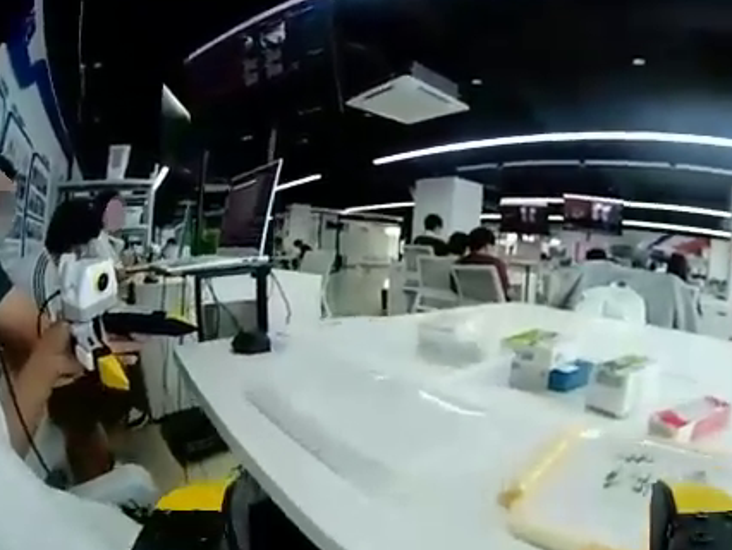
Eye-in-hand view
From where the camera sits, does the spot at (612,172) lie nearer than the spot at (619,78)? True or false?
false
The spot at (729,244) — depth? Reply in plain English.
The depth is 3.32 metres.
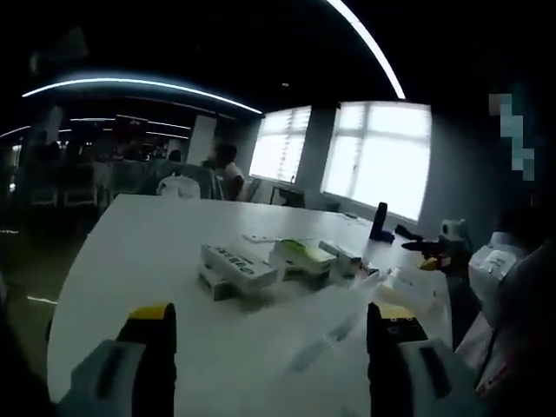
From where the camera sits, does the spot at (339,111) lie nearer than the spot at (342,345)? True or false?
false
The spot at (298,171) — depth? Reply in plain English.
The depth is 3.53 metres.
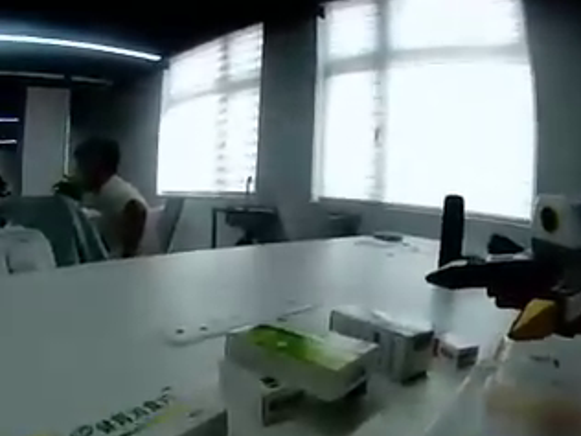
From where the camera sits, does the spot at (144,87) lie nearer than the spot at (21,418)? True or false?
false
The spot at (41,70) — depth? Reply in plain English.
The depth is 4.60 metres.
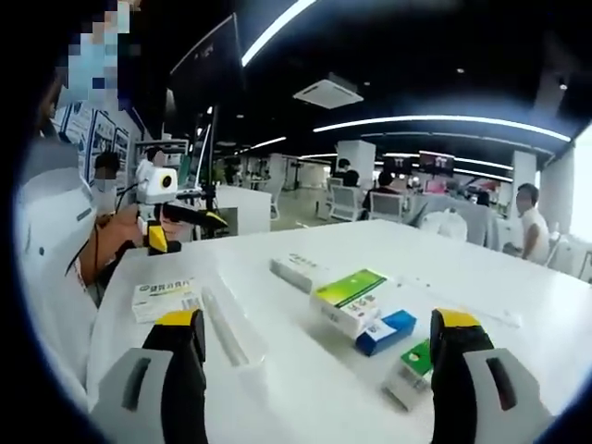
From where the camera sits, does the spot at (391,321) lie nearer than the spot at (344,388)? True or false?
false
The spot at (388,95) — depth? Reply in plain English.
The depth is 2.74 metres.
